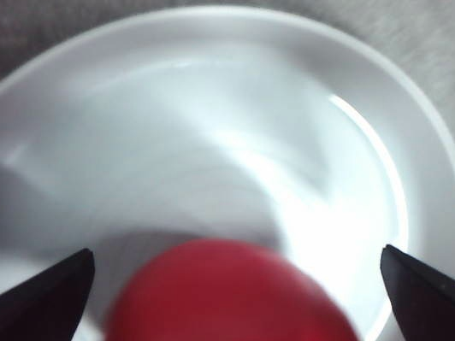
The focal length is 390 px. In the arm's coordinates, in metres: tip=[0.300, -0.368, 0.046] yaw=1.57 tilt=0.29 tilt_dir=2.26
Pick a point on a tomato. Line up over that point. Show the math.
Tomato: at (228, 309)
Going straight down, the gripper lands at: (242, 257)
Gap right in the picture ≈ -0.008 m
Gap up in the picture ≈ -0.005 m
Picture right, in the arm's axes = (cos(yaw), sin(yaw)) = (cos(1.57), sin(1.57)) = (0.001, 1.000)
Picture up, in the arm's axes = (-sin(yaw), cos(yaw)) = (-1.000, 0.001)
Move = gap right · picture right + gap up · picture up = -0.008 · (0.001, 1.000) + (-0.005) · (-1.000, 0.001) = (0.005, -0.008) m
Target = tip + move = (0.300, -0.368) + (0.005, -0.008) = (0.305, -0.376) m
Length of the move = √(0.005² + (-0.008)²) = 0.009 m
Lined up before moving (within 0.02 m)? 0.009 < 0.02, so yes
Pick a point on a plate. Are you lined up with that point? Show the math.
Plate: at (215, 130)
Going straight down, the gripper lands at: (242, 257)
Gap right in the picture ≈ -0.005 m
Gap up in the picture ≈ 0.039 m
Picture right, in the arm's axes = (cos(yaw), sin(yaw)) = (cos(1.57), sin(1.57)) = (0.001, 1.000)
Picture up, in the arm's axes = (-sin(yaw), cos(yaw)) = (-1.000, 0.001)
Move = gap right · picture right + gap up · picture up = -0.005 · (0.001, 1.000) + 0.039 · (-1.000, 0.001) = (-0.039, -0.005) m
Target = tip + move = (0.300, -0.368) + (-0.039, -0.005) = (0.261, -0.373) m
Length of the move = √((-0.039)² + (-0.005)²) = 0.039 m
Lined up (within 0.02 m)? 0.039 ≥ 0.02, so no
